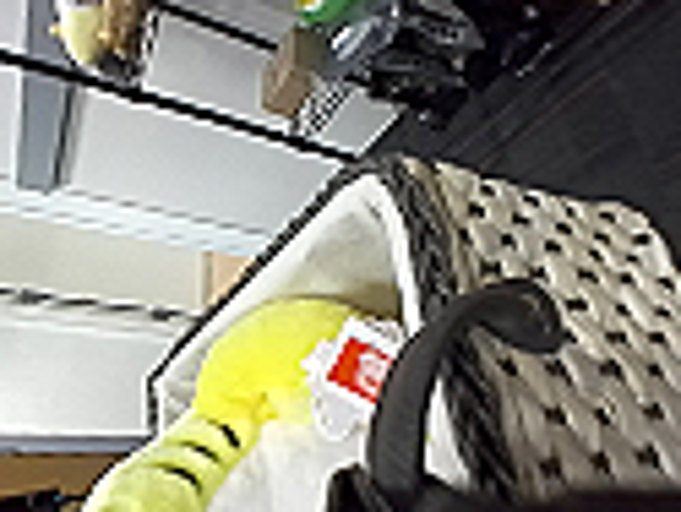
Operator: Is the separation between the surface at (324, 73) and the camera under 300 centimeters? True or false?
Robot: true
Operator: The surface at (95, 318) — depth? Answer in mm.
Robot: 2972
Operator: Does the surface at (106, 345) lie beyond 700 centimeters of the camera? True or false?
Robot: false
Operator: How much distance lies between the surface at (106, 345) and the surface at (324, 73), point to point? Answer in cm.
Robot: 261.7
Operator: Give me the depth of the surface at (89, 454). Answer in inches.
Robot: 54.5
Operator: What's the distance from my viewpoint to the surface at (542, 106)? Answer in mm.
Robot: 1304
